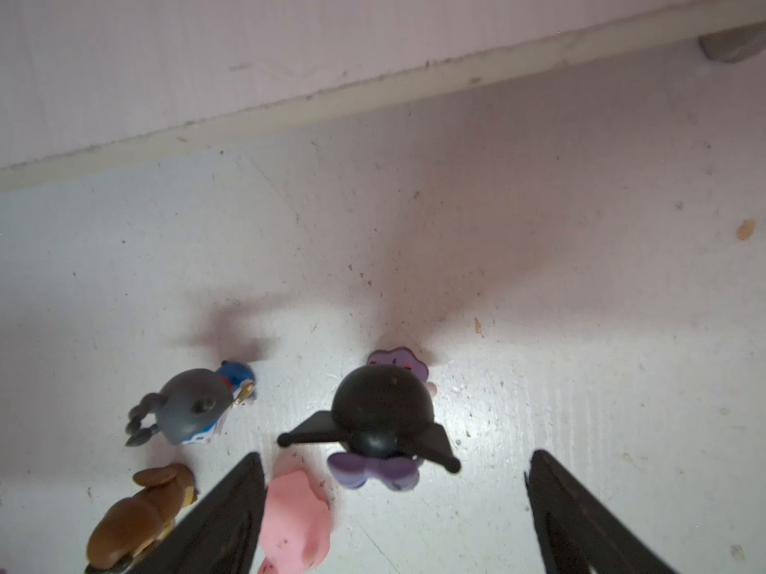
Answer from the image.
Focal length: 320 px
- What's the left-right and up-down distance between where the gripper is pointing and the pink pig seen at (296,527)?
- I'd say 0.047 metres to the left and 0.077 metres down.
- How much farther forward along the gripper's pointing direction is the dark figurine seen at (191,405) than the fingertips?
- It's 0.035 metres.
- Is the gripper lined up with the dark figurine seen at (191,405) to within 0.04 metres? (Y/N)
- N
- How far in the gripper's pointing direction does the pink pig seen at (296,527) lie beyond the fingertips?
- Around 0.026 metres forward.
